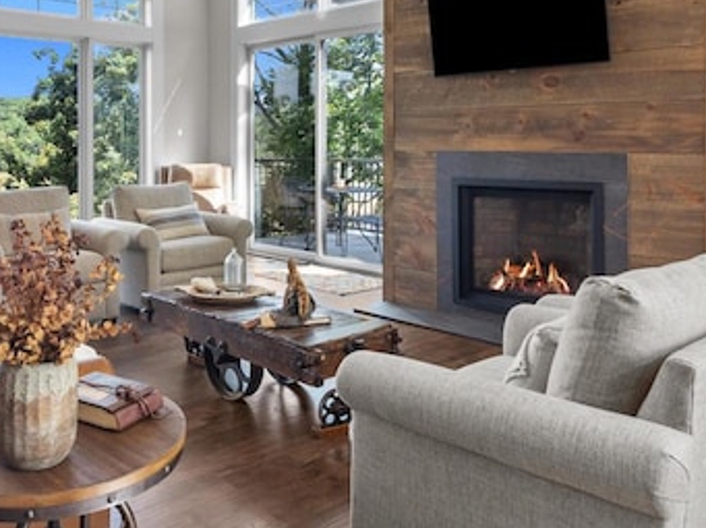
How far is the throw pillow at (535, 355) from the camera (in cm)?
196.3
